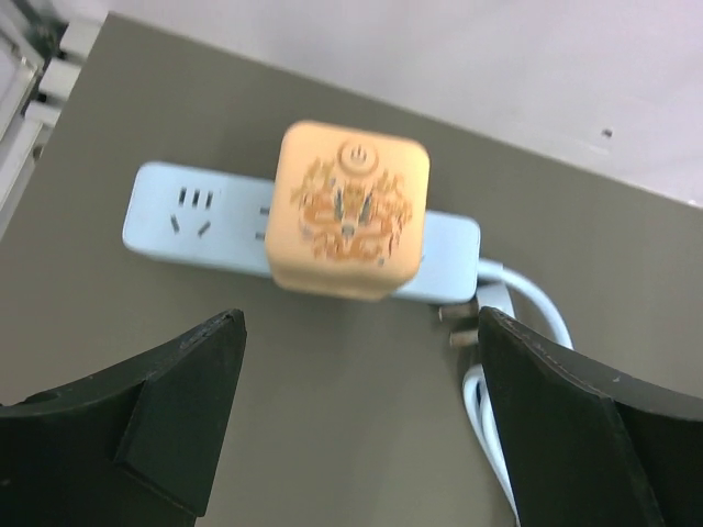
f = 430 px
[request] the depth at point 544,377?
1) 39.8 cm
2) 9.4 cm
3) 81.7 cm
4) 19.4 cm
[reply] 2
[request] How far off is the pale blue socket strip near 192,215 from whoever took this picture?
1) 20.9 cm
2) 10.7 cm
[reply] 1
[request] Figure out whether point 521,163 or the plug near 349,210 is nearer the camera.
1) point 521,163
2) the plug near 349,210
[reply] 2
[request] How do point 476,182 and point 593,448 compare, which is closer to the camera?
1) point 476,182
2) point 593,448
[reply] 2
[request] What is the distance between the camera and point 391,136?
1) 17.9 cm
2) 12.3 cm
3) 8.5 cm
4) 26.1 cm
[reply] 4
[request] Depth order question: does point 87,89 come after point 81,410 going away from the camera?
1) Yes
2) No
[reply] 1
